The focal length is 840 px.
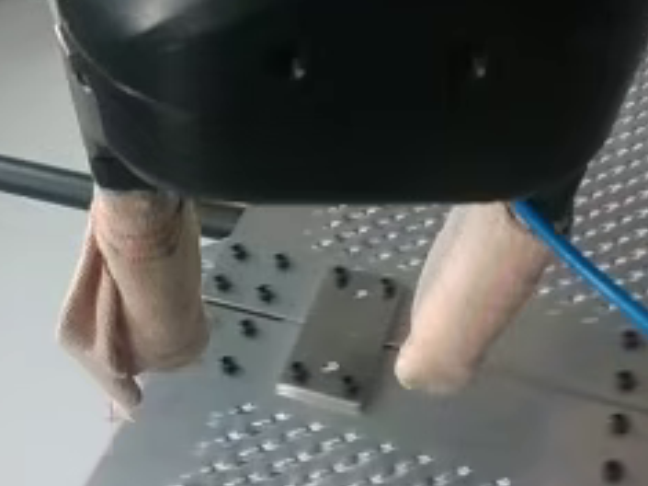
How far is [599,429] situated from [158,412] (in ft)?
0.781

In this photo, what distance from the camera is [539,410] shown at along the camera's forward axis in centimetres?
45.9

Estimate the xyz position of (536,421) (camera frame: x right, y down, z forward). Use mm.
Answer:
(113, 95, 453)

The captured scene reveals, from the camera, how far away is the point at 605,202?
0.578 meters

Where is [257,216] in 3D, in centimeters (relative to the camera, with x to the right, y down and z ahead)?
(-4.6, -1.8, 57.7)

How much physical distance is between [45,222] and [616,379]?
56.30 inches

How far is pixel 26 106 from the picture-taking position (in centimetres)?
185.7

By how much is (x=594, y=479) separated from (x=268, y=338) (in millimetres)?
193

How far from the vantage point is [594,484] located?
1.398ft

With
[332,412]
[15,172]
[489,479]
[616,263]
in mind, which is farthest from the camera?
[15,172]

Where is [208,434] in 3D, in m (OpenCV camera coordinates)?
(-0.063, 0.105, 0.451)

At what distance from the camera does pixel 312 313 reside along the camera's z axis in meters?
0.506

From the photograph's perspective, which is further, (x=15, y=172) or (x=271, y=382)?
(x=15, y=172)

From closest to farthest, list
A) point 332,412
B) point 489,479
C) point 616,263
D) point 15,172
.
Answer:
point 489,479, point 332,412, point 616,263, point 15,172

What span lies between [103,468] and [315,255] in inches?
7.66

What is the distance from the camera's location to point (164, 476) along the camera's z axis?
433 millimetres

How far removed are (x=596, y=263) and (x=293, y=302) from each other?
191 mm

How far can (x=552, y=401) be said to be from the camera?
1.516 feet

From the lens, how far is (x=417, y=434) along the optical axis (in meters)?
0.449

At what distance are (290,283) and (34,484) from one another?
2.978ft

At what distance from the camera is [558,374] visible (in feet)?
1.559

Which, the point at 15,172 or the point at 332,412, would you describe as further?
the point at 15,172

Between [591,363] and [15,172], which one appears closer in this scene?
[591,363]
